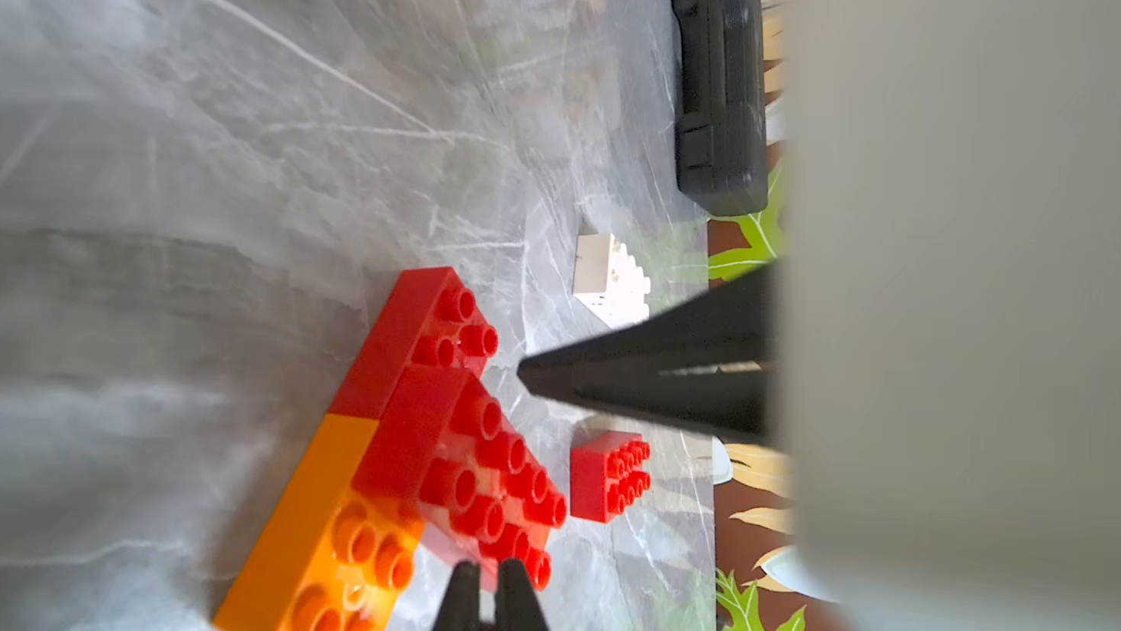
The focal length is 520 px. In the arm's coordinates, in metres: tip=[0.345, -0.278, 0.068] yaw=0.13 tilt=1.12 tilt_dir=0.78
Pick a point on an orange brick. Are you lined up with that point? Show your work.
Orange brick: at (323, 579)
Where the gripper would land if lowered straight down: (351, 558)
Error right in the image ≈ -0.005 m
Error up in the image ≈ -0.003 m
Image right, in the arm's axes = (cos(yaw), sin(yaw)) = (cos(0.13), sin(0.13)) = (0.992, 0.130)
Image up, in the arm's axes = (-sin(yaw), cos(yaw)) = (-0.130, 0.992)
Move = error right · image right + error up · image up = -0.005 · (0.992, 0.130) + (-0.003) · (-0.130, 0.992) = (-0.005, -0.004) m
New position = tip + move = (0.345, -0.278) + (-0.005, -0.004) = (0.340, -0.282) m
Distance to move = √((-0.005)² + (-0.004)²) = 0.006 m
Lined up (within 0.02 m)? 0.006 < 0.02, so yes
